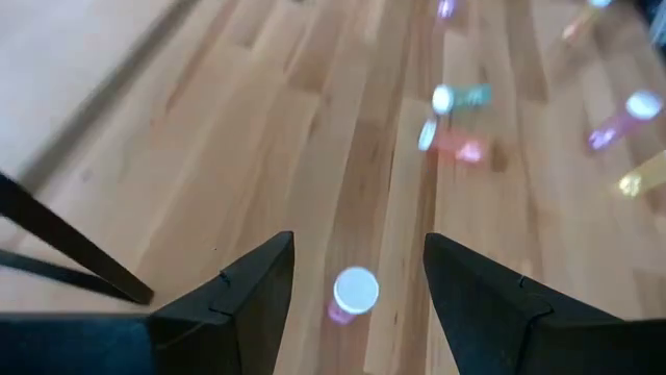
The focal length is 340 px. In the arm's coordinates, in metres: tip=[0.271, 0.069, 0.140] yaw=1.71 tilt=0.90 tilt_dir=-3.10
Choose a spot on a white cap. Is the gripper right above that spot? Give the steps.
White cap: at (357, 285)
Where the gripper would land: (325, 330)
Error right in the image: about 0.013 m
Error up in the image: about 0.016 m
Image right, in the arm's axes = (cos(yaw), sin(yaw)) = (cos(1.71), sin(1.71)) = (-0.139, 0.990)
Image up, in the arm's axes = (-sin(yaw), cos(yaw)) = (-0.990, -0.139)
Move = error right * image right + error up * image up = 0.013 * (-0.139, 0.990) + 0.016 * (-0.990, -0.139) = (-0.018, 0.011) m
Target = tip + move = (0.271, 0.069) + (-0.018, 0.011) = (0.253, 0.080) m
Distance to move = sqrt((-0.018)^2 + 0.011^2) = 0.021 m
Lined up (within 0.02 m)? 0.021 >= 0.02, so no
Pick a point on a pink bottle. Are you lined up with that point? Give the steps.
Pink bottle: at (643, 104)
Where the gripper would land: (325, 330)
Error right in the image: about 0.304 m
Error up in the image: about 0.199 m
Image right, in the arm's axes = (cos(yaw), sin(yaw)) = (cos(1.71), sin(1.71)) = (-0.139, 0.990)
Image up, in the arm's axes = (-sin(yaw), cos(yaw)) = (-0.990, -0.139)
Move = error right * image right + error up * image up = 0.304 * (-0.139, 0.990) + 0.199 * (-0.990, -0.139) = (-0.239, 0.273) m
Target = tip + move = (0.271, 0.069) + (-0.239, 0.273) = (0.032, 0.342) m
Distance to move = sqrt((-0.239)^2 + 0.273^2) = 0.363 m
Lined up (within 0.02 m)? 0.363 >= 0.02, so no
